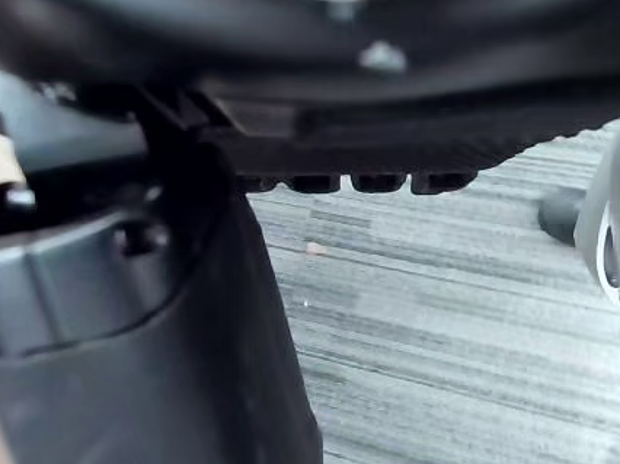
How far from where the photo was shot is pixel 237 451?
0.194 feet

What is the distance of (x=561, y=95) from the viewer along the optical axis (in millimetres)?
62

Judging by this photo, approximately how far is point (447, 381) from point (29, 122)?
549 mm

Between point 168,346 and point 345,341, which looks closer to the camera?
point 168,346

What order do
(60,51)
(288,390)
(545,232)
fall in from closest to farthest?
1. (60,51)
2. (288,390)
3. (545,232)

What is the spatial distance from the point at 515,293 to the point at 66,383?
556 mm

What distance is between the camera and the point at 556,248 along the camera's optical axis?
0.53m

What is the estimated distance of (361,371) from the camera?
548 millimetres

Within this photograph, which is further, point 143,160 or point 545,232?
point 545,232

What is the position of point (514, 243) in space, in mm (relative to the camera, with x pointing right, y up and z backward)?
(253, -15, -540)

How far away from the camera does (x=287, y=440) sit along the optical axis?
7.0cm

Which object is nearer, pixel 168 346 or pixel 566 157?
pixel 168 346

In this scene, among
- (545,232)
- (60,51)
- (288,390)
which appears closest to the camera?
(60,51)

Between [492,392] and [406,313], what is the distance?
0.451 feet

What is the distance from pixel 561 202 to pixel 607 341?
6.66 inches

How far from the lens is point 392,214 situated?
1.904 feet

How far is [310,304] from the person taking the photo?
578 millimetres

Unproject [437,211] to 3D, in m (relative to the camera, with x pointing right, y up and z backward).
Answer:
(0.165, 0.025, -0.569)

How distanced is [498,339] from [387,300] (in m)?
0.14

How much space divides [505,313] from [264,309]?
0.53 meters

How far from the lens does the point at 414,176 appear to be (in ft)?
0.34

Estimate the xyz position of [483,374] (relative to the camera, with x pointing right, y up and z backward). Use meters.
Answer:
(0.212, -0.174, -0.517)

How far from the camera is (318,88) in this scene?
0.196 ft
